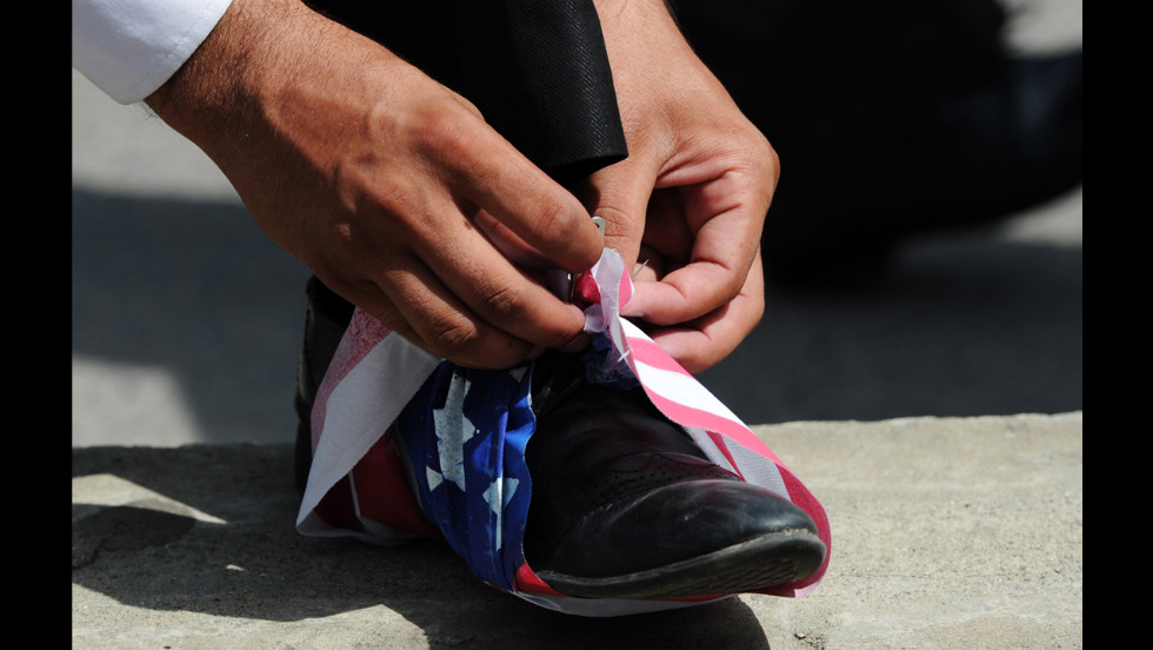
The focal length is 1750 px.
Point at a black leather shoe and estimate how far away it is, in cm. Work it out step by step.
Position in the image: (645, 502)
Opposite edges: (530, 440), (793, 579)
Apparent span = √((793 − 530)² + (579 − 440)²) = 297 px
Actual span ≈ 11.0 cm
Distance = focal length × actual span ÷ apparent span = 1750 × 11.0 ÷ 297 = 64.8 cm
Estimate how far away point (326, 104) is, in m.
0.66
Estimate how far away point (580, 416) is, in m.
0.72
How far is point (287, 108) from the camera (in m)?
0.66
